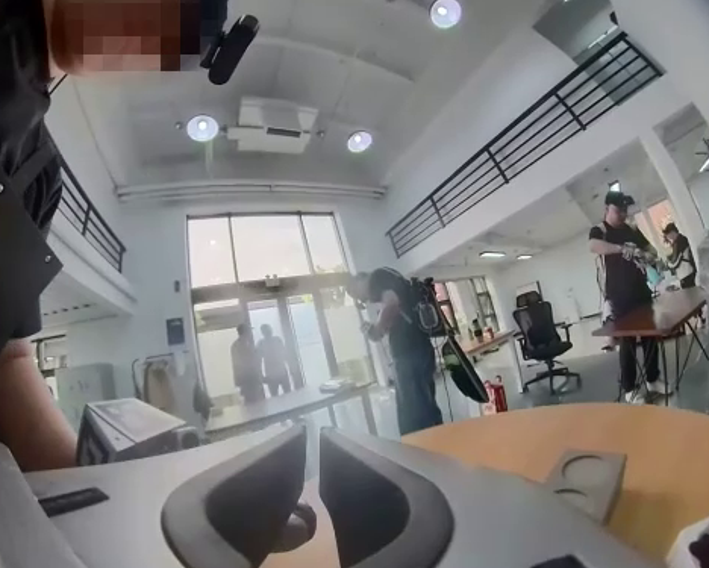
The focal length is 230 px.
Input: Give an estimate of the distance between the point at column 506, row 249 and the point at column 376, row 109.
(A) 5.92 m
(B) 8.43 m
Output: A
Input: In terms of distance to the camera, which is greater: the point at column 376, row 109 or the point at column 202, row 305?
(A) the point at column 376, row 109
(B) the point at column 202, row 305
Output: A
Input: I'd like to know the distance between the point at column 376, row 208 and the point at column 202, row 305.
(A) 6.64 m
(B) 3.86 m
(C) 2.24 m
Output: A
